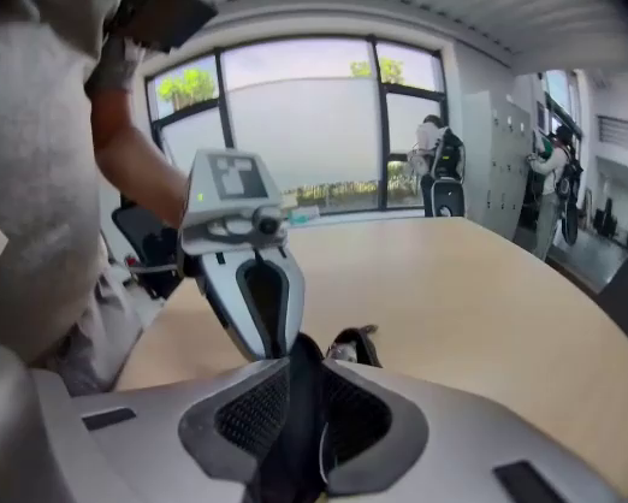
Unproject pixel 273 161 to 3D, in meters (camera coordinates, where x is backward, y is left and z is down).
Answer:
(-1.986, 0.454, -1.040)

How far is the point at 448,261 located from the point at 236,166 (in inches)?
17.90

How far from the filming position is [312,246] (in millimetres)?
509

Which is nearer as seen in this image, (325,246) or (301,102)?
(325,246)

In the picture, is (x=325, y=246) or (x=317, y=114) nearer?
(x=325, y=246)

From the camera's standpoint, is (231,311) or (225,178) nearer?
(231,311)

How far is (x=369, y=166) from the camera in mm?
2091

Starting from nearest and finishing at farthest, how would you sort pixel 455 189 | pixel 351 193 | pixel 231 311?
pixel 231 311 < pixel 455 189 < pixel 351 193

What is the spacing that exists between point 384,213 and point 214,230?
2338mm

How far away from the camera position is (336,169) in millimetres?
2086

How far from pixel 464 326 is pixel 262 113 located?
7.716ft

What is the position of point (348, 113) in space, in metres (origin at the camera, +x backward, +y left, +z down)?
(-1.805, -0.390, -1.550)

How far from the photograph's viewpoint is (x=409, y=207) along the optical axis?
2306 millimetres

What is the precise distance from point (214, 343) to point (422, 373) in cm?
28.7

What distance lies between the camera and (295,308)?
16.0 cm

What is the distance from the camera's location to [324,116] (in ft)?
5.922

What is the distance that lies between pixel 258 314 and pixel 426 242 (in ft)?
1.644

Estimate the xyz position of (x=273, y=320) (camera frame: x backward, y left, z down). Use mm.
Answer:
(-151, 36, 61)

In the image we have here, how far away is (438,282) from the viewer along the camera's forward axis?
0.314 metres

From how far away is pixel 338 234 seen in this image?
0.574 m

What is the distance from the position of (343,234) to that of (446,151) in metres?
1.337

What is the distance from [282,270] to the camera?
178mm

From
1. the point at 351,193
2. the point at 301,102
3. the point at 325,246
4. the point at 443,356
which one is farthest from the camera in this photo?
the point at 351,193
